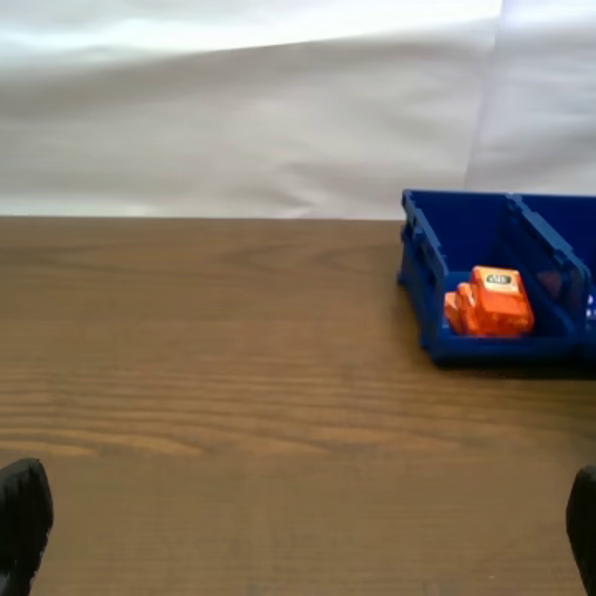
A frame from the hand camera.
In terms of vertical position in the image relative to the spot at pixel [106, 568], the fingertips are further up.
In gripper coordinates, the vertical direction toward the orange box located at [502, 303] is down.
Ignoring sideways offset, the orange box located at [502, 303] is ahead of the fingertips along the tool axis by 286mm.
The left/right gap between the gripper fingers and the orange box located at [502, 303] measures 130mm to the right.
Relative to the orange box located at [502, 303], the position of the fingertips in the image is lower.
